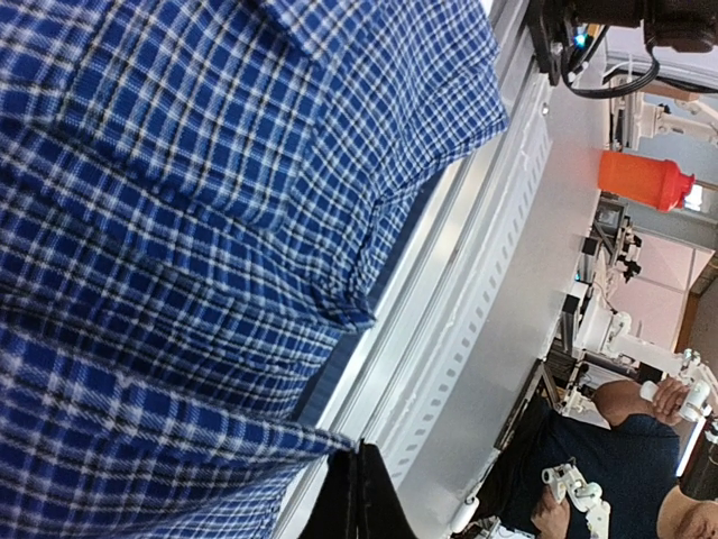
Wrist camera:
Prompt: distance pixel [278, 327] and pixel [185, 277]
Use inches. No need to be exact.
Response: 1

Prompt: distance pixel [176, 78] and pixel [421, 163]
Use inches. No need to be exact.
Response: 4

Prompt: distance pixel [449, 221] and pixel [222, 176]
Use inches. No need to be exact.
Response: 5

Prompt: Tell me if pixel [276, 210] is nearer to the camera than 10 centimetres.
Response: yes

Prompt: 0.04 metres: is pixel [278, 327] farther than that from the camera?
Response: yes

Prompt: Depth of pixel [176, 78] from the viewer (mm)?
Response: 60

